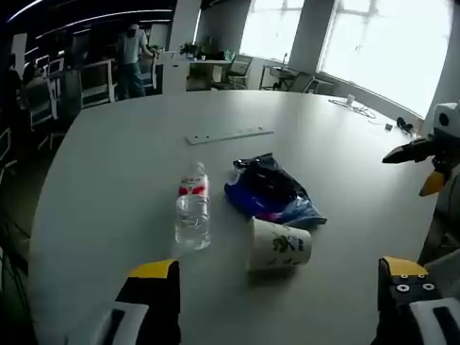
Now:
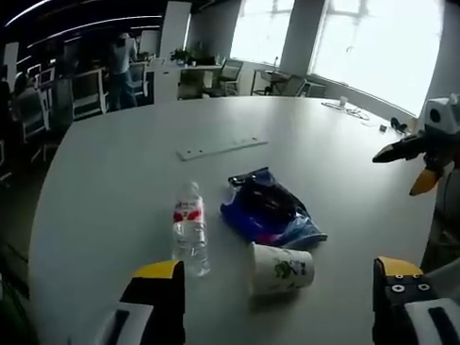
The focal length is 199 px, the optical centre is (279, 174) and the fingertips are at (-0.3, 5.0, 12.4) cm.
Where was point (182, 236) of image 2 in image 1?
[185, 210]
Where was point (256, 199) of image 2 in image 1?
[259, 181]
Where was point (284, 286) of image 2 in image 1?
[281, 260]
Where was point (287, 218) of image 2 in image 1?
[288, 199]
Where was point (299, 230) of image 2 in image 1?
[299, 212]
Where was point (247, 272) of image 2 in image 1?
[246, 246]
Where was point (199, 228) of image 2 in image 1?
[202, 202]
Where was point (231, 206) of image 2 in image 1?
[235, 186]
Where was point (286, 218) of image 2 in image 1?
[286, 199]
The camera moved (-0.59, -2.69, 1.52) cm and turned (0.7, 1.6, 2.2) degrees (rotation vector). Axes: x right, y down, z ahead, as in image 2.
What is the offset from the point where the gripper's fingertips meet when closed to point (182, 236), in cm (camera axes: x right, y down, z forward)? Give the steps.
In image 1: (185, 210)
Lens distortion: too large to triangulate
Depth ≈ 24.1 cm
Right of the camera ≈ -13.3 cm
Down from the camera ≈ 8.4 cm
Offset = (right, down, depth) - fingertips = (-13.3, 8.4, 24.1) - (-0.3, 5.0, 12.4) = (-13.0, 3.4, 11.7) cm
If I closed now, would that point be between the fingertips? no
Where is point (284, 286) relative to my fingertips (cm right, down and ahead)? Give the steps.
In image 1: (281, 260)
Lens distortion: too large to triangulate
Depth ≈ 22.2 cm
Right of the camera ≈ 0.6 cm
Down from the camera ≈ 14.0 cm
Offset = (right, down, depth) - fingertips = (0.6, 14.0, 22.2) - (-0.3, 5.0, 12.4) = (0.9, 9.0, 9.8) cm
If I closed now, would that point be between the fingertips? no
